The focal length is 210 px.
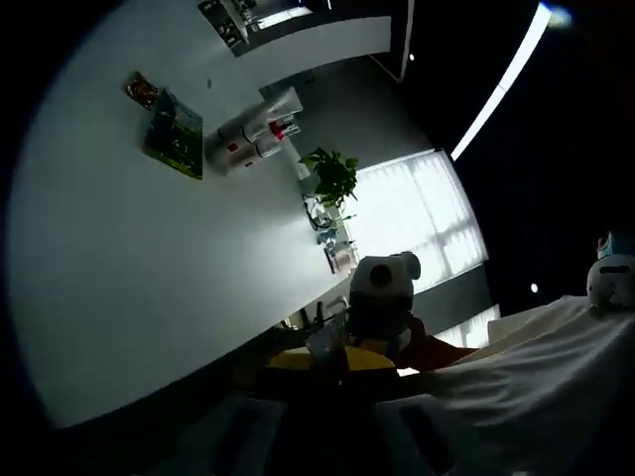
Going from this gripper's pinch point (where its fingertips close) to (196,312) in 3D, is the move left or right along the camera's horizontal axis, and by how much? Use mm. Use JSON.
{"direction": "left", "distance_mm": 142}

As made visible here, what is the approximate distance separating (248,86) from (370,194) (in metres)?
2.12

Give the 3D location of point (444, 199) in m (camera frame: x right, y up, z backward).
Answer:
(1.594, 0.700, -2.496)

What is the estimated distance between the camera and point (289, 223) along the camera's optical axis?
2.290ft

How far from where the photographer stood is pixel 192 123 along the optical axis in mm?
262

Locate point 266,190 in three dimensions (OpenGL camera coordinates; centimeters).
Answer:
(-17.6, 17.4, -57.2)

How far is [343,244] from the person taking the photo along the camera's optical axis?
180.3cm

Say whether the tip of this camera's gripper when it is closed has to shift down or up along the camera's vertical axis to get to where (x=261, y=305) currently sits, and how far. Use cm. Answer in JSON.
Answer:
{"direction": "down", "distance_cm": 4.4}

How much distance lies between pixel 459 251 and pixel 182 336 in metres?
3.02

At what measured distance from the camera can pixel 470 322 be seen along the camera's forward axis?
2.41 meters

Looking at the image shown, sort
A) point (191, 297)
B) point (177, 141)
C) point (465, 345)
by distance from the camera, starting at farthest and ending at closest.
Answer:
point (465, 345), point (177, 141), point (191, 297)

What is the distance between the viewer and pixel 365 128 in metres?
2.57

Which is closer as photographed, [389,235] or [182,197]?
[182,197]

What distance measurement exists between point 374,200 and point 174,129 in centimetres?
257.8

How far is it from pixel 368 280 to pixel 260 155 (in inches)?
11.50

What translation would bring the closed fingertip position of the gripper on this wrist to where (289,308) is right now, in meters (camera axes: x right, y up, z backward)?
(-0.083, -0.079, -0.327)

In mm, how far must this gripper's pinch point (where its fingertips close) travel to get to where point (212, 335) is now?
160

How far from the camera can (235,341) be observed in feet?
0.78

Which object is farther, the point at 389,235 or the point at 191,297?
the point at 389,235

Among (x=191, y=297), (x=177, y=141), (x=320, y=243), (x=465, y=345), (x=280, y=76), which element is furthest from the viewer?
(x=465, y=345)

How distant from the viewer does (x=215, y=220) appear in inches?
11.37

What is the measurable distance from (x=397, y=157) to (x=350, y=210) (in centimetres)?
101.2

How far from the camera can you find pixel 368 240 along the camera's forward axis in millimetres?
2598

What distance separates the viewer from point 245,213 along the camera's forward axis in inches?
15.79

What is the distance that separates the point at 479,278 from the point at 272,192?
9.870 feet

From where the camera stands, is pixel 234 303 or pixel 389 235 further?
pixel 389 235

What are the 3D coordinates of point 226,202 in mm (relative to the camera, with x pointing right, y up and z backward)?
(-179, 86, -336)
